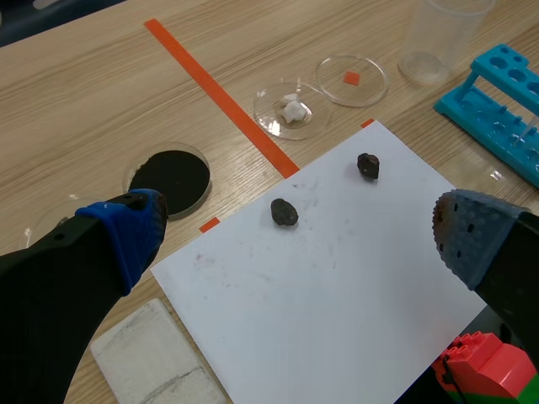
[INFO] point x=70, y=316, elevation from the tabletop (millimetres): 218
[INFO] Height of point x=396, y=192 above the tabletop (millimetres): 0
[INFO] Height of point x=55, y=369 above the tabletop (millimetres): 217
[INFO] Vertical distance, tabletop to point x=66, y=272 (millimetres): 223
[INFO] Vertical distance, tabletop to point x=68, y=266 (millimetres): 224
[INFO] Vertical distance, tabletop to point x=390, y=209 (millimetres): 0
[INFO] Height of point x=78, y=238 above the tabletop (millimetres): 223
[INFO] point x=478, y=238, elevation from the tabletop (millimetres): 211
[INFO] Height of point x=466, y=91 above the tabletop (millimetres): 22
